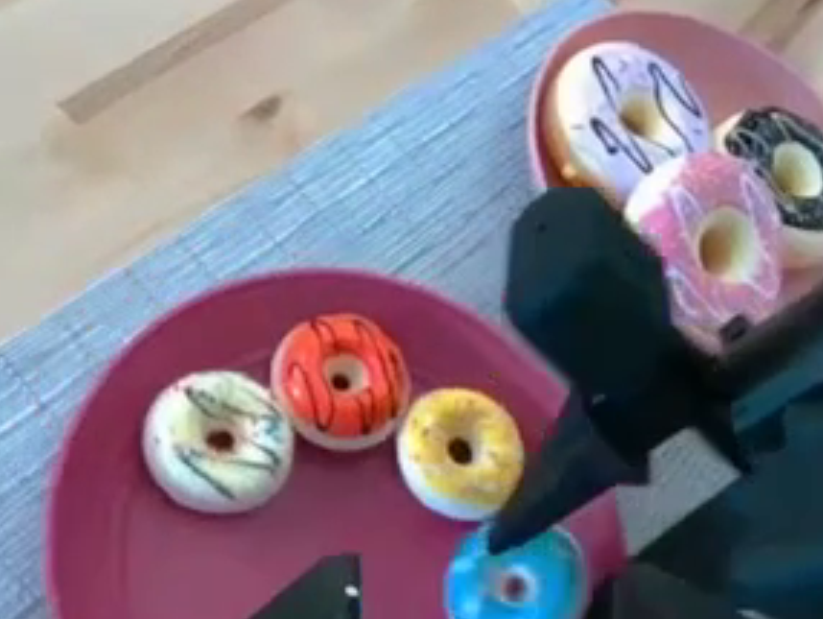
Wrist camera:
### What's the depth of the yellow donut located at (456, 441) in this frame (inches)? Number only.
14.3

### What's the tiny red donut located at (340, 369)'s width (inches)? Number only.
2.1

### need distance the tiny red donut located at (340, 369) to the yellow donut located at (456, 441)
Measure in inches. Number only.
2.1

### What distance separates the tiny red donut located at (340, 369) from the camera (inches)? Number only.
14.0

